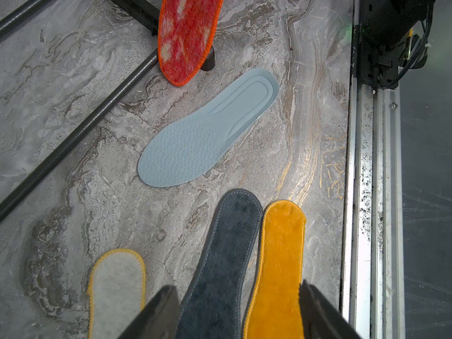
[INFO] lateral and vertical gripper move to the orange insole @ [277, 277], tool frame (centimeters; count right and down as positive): [4.7, 14.2]
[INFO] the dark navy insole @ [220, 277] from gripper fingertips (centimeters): 18.4
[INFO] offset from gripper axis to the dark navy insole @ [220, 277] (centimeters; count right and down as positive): [-2.5, 13.5]
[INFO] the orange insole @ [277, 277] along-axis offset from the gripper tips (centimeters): 12.7
